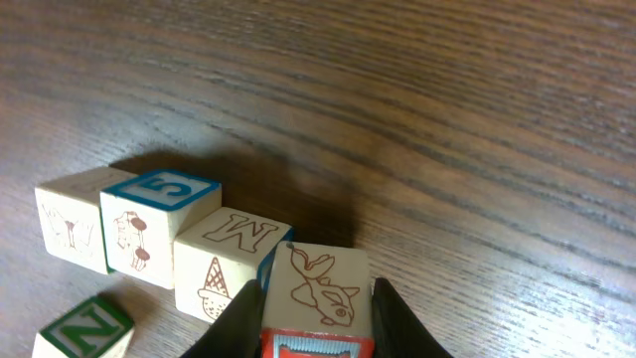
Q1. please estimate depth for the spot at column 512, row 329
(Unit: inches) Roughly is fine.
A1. 4 inches

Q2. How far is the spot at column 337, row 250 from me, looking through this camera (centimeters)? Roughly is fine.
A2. 10 centimeters

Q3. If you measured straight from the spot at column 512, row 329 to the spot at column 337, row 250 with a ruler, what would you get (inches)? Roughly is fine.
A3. 3 inches

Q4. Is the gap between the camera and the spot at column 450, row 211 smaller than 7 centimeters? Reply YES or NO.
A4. NO

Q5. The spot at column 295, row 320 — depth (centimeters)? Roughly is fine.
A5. 8 centimeters

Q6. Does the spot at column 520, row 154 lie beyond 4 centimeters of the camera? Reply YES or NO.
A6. YES

